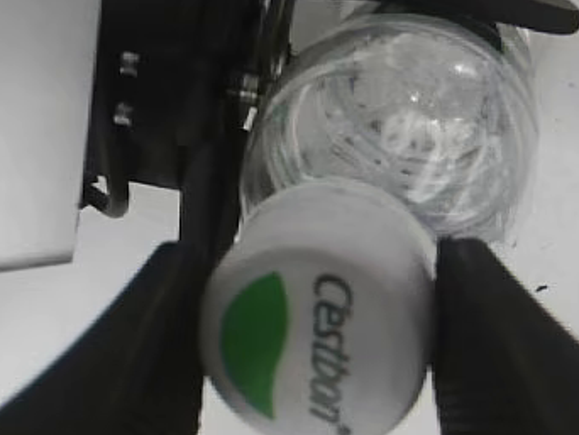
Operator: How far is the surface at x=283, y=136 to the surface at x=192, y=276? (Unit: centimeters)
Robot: It comes to 2.9 cm.
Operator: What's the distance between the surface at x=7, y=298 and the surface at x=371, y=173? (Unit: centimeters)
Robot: The distance is about 15.4 cm.
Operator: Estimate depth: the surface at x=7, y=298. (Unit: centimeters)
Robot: Roughly 24.3 cm.
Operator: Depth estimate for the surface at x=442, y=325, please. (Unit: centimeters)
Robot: It's about 10.9 cm away.
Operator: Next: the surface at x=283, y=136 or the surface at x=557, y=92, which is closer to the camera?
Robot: The surface at x=283, y=136 is closer to the camera.
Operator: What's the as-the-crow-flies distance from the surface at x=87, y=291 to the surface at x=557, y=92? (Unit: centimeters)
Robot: Close to 13.5 cm.
